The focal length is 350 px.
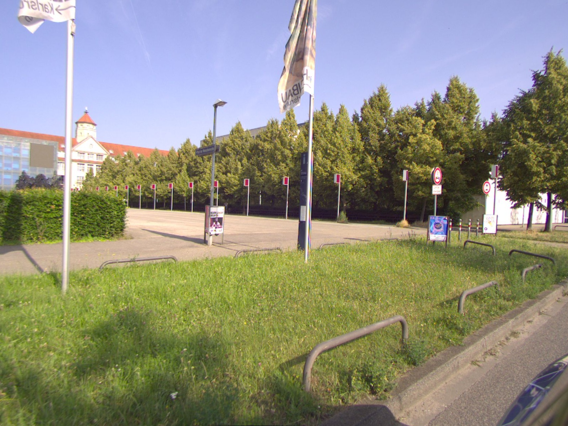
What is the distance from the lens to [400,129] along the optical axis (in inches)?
1336

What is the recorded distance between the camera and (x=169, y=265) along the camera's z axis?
6882 mm

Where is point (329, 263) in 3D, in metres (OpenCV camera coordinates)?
(0.97, 1.07, 7.80)

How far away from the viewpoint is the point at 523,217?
46759 millimetres

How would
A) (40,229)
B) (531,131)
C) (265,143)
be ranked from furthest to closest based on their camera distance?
(265,143), (531,131), (40,229)

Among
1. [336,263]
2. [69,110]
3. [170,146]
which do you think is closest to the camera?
[69,110]

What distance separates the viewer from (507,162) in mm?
23545

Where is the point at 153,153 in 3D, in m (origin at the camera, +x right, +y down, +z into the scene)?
(-28.90, -12.63, 76.12)

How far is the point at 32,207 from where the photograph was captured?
9685mm

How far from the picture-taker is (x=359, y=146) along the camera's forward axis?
32898 mm

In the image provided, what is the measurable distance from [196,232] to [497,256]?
35.0 feet

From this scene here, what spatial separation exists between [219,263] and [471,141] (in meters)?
27.8

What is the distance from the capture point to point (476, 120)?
31.0m

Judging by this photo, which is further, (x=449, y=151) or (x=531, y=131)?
(x=449, y=151)

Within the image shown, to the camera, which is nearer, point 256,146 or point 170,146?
point 256,146

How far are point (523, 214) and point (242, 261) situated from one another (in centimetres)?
4987

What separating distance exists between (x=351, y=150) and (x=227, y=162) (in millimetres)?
23402

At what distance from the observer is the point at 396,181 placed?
33.8 m

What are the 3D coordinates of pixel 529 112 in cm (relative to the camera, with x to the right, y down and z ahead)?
(1477, -584, 2247)

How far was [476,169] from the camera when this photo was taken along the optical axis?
2924 centimetres

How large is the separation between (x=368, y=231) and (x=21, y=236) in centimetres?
1525

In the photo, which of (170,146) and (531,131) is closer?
(531,131)

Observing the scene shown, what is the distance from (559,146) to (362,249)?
18.2m
